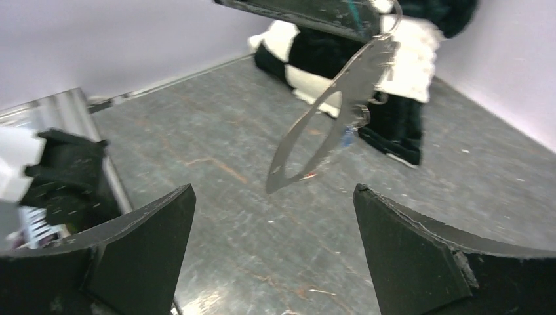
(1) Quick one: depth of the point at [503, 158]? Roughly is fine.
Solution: 53 cm
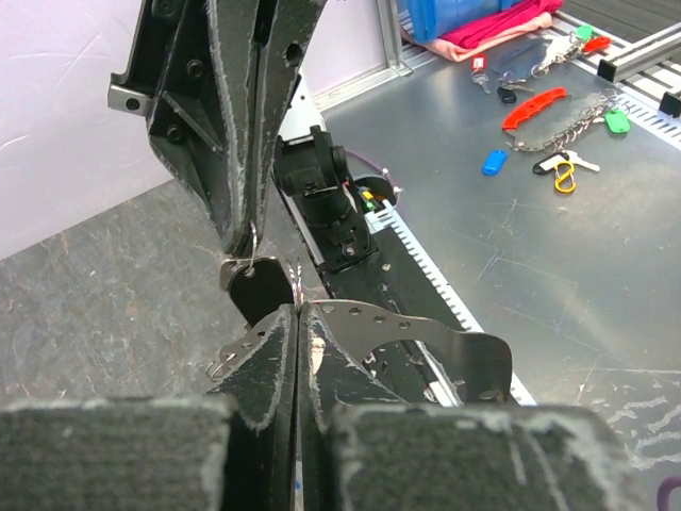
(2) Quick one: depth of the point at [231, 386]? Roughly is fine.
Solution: 8 cm
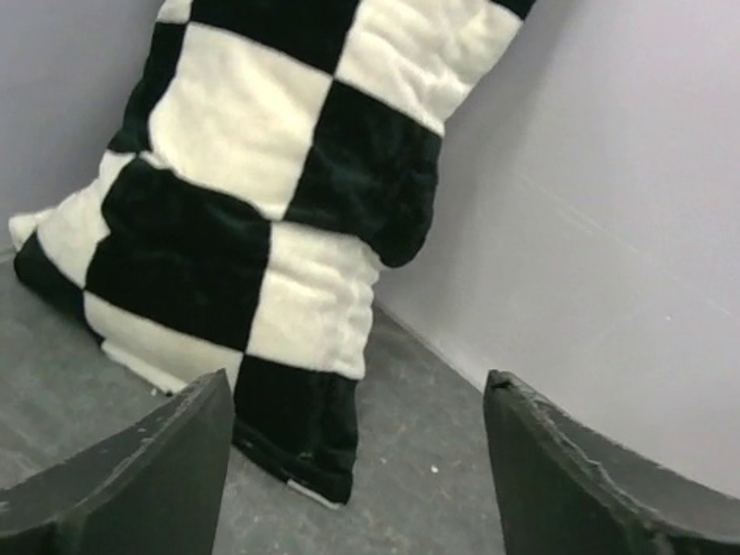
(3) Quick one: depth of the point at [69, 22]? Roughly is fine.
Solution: 69 cm
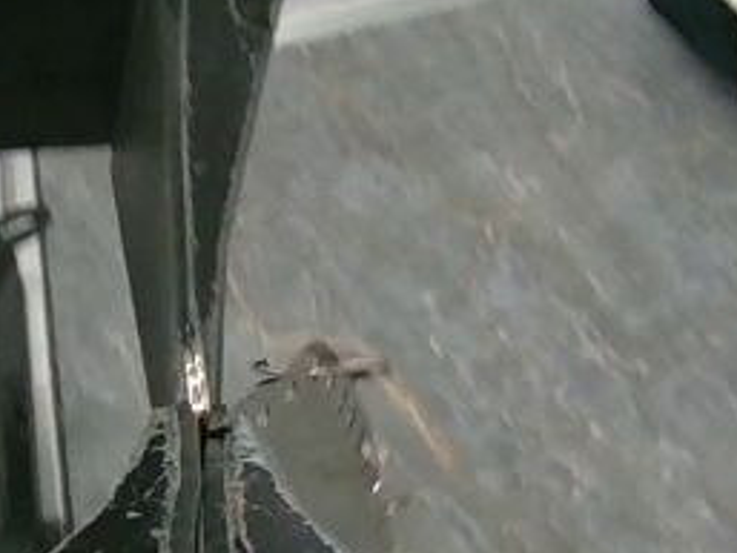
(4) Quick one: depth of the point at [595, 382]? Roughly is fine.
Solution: 56 cm
